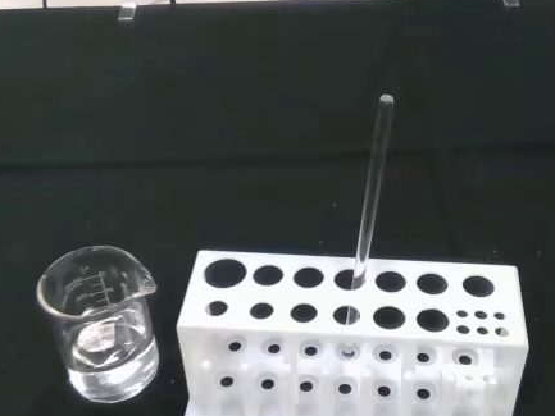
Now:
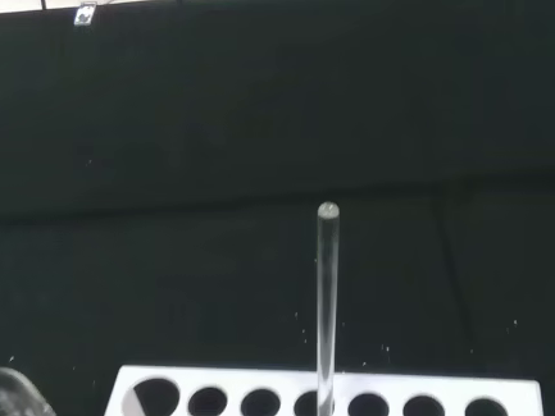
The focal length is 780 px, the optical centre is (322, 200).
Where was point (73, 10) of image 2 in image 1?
[117, 8]
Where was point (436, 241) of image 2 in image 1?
[432, 193]
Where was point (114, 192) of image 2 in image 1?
[164, 149]
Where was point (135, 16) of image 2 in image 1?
[172, 14]
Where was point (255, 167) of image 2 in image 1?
[282, 134]
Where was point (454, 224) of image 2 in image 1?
[447, 181]
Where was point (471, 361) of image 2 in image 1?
hidden
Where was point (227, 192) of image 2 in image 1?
[259, 152]
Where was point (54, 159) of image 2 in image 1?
[111, 122]
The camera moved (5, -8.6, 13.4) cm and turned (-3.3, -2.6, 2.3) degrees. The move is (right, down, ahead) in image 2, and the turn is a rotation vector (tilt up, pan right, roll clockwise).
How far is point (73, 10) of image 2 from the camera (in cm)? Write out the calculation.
In image 1: (117, 8)
Lens distortion: small
With the camera's turn undone = (117, 8) rotated by (3.3, 2.6, -2.3) degrees = (143, -30)
Disparity in x = 143 - 73 = 70 px
Pixels from centre = 143 - 322 = -179 px
Depth = (focal length · move right - pixels from centre · move ahead) / disparity = (780 · 5 - (-179) · 13.4) / 70 = (3900 - (-2398.6)) / 70 = 6298.6 / 70 = 90.0 cm
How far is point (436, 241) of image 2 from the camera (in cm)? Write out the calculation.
In image 1: (432, 193)
Lens distortion: small
With the camera's turn undone = (432, 193) rotated by (3.3, 2.6, -2.3) degrees = (467, 143)
Disparity in y = 143 - 241 = -98 px
Pixels from centre = 143 - 200 = -57 px
Depth = (focal length · move down - pixels from centre · move ahead) / disparity = (780 · (-8.6) - (-57) · 13.4) / (-98) = (-6708 - (-763.8)) / (-98) = -5944.2 / (-98) = 60.7 cm
